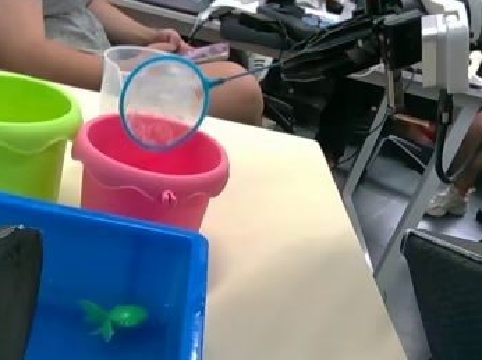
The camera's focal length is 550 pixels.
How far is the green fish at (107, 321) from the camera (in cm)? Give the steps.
True size ~ 3.4 cm
Edges: (86, 320), (140, 325)
Size in the image = sqrt((140 - 86)**2 + (325 - 320)**2) = 54 px
Distance from the camera = focal length * true size / size in the image = 550 * 3.4 / 54 = 34.6 cm
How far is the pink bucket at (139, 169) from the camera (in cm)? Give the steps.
True size ~ 11.4 cm
Edges: (72, 155), (223, 187)
Size in the image = sqrt((223 - 72)**2 + (187 - 155)**2) = 154 px
Distance from the camera = focal length * true size / size in the image = 550 * 11.4 / 154 = 40.7 cm
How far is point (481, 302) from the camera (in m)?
0.074
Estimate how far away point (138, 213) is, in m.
0.390
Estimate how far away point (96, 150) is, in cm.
39.7
